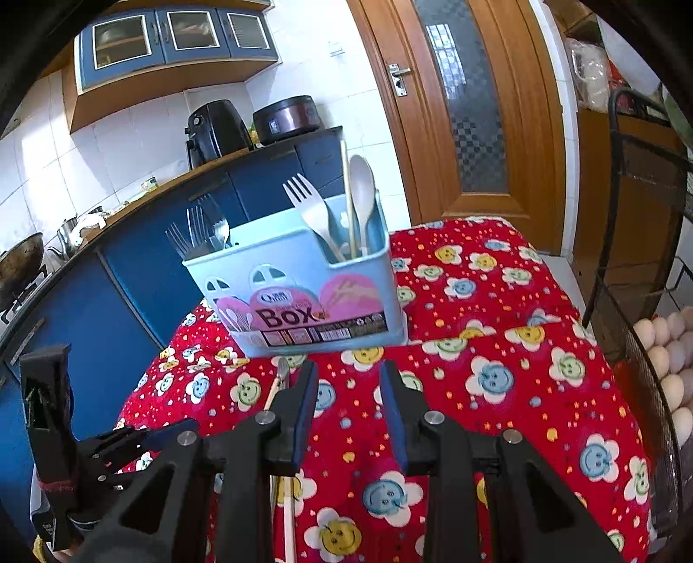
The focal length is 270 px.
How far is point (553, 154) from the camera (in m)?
0.811
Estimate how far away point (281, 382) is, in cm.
23.6
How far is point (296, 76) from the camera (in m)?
1.060
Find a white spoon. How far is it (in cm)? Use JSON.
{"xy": [362, 182], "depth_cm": 20.5}
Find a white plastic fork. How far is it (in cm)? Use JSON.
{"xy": [302, 192], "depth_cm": 22.6}
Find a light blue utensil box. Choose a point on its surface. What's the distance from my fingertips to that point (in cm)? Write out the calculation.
Where the fingertips would meet: pixel (349, 374), depth ~ 12.9 cm
Light blue utensil box: pixel (280, 292), depth ~ 21.3 cm
Ahead = object depth - fingertip depth = 21.3 - 12.9 = 8.4 cm
Right of the fingertips ~ -5.6 cm
Down from the fingertips ~ -4.4 cm
Straight-line distance = sqrt(ahead**2 + right**2 + down**2) = sqrt(8.4**2 + (-5.6)**2 + (-4.4)**2) = 11.0 cm
